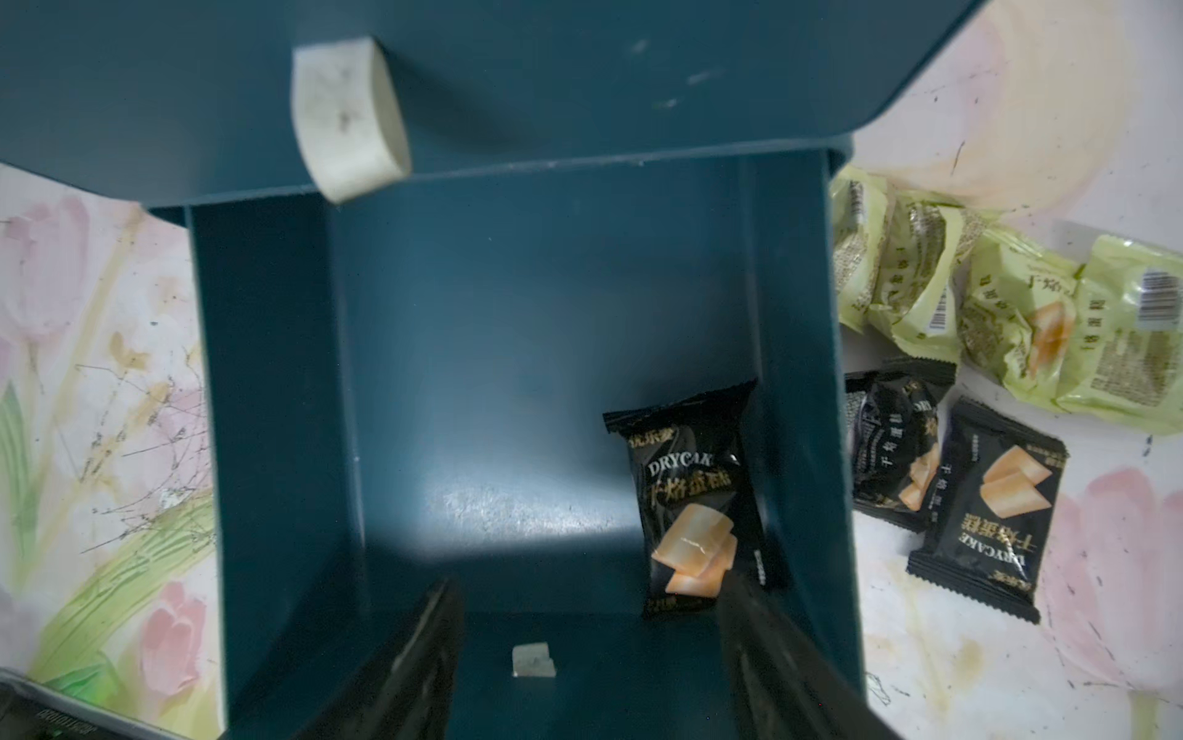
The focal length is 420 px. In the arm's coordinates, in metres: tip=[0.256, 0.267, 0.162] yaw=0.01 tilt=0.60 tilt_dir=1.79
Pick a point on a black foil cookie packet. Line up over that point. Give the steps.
Black foil cookie packet: at (696, 499)
Spot straight below the gripper: (612, 524)
Error right in the image ≈ 0.030 m
Error up in the image ≈ 0.015 m
Image right, in the arm's axes = (cos(yaw), sin(yaw)) = (cos(0.01), sin(0.01)) = (1.000, 0.010)
Image up, in the arm's axes = (-sin(yaw), cos(yaw)) = (-0.010, 1.000)
Move = error right * image right + error up * image up = 0.030 * (1.000, 0.010) + 0.015 * (-0.010, 1.000) = (0.030, 0.015) m
Target = tip + move = (0.256, 0.267) + (0.030, 0.015) = (0.286, 0.282) m
Length of the move = sqrt(0.030^2 + 0.015^2) = 0.034 m
Lined up before moving (within 0.02 m)? 0.034 >= 0.02, so no
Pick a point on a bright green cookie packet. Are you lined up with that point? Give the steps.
Bright green cookie packet: at (860, 193)
Spot straight below the gripper: (612, 524)
Error right in the image ≈ 0.118 m
Error up in the image ≈ 0.144 m
Image right, in the arm's axes = (cos(yaw), sin(yaw)) = (cos(0.01), sin(0.01)) = (1.000, 0.010)
Image up, in the arm's axes = (-sin(yaw), cos(yaw)) = (-0.010, 1.000)
Move = error right * image right + error up * image up = 0.118 * (1.000, 0.010) + 0.144 * (-0.010, 1.000) = (0.117, 0.145) m
Target = tip + move = (0.256, 0.267) + (0.117, 0.145) = (0.373, 0.412) m
Length of the move = sqrt(0.117^2 + 0.145^2) = 0.186 m
Lined up (within 0.02 m)? 0.186 >= 0.02, so no
